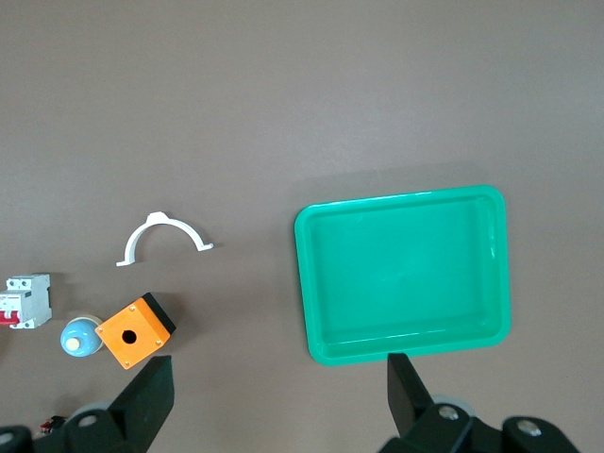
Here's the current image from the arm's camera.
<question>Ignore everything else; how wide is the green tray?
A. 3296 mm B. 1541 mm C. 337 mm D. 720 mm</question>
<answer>C. 337 mm</answer>
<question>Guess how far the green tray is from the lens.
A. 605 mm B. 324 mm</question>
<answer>A. 605 mm</answer>
